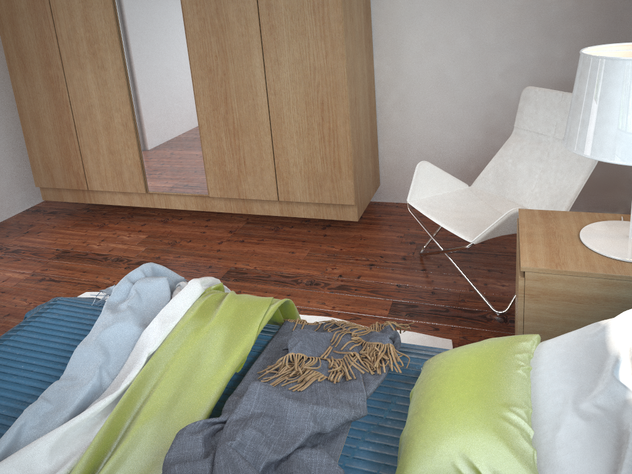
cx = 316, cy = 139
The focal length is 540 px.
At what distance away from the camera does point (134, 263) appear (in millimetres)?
2900

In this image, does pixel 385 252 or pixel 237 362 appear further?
pixel 385 252

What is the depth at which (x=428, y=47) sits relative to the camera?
3079mm

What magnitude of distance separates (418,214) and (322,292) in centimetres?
98

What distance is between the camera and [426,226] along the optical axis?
305 centimetres

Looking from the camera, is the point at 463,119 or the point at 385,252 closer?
the point at 385,252

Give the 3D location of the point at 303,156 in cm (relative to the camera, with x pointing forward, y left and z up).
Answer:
(286, 7, -9)

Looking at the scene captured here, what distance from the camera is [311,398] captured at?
129 cm

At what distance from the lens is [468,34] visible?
2989 millimetres

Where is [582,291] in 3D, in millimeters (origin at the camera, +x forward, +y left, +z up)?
(1526, -756, -432)

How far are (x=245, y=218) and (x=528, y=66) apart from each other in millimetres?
1876

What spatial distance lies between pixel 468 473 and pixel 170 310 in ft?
3.33

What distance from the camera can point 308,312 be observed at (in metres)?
2.32

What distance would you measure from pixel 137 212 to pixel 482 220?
7.50 ft

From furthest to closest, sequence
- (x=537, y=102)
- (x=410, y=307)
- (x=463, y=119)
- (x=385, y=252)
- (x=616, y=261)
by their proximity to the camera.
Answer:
(x=463, y=119)
(x=385, y=252)
(x=537, y=102)
(x=410, y=307)
(x=616, y=261)

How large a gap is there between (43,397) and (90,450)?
0.93ft

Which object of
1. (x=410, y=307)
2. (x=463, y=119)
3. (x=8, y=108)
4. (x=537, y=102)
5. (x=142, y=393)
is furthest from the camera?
(x=8, y=108)

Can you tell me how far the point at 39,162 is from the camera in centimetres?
350

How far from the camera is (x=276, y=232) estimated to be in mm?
3131

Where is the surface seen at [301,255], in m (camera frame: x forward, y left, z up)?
(2.83, 0.08, -0.61)

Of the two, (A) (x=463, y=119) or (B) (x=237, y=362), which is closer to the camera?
(B) (x=237, y=362)

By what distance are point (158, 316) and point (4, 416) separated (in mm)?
456

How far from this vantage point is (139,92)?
10.2ft
